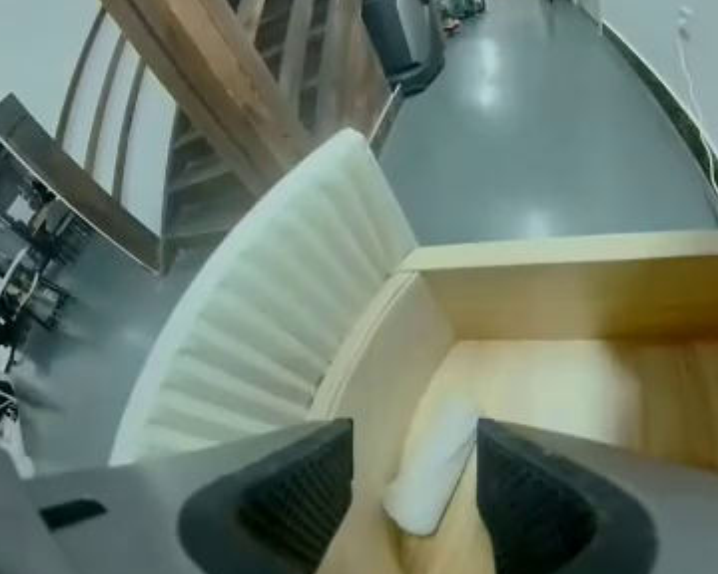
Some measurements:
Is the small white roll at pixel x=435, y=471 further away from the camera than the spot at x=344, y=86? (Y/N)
N

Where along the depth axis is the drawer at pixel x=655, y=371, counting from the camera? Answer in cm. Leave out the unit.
13.7

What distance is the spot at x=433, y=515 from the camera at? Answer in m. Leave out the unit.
0.145

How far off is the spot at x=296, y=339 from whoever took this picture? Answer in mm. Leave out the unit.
126

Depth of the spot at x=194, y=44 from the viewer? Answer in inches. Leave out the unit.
17.6

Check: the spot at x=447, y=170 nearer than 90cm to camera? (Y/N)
N

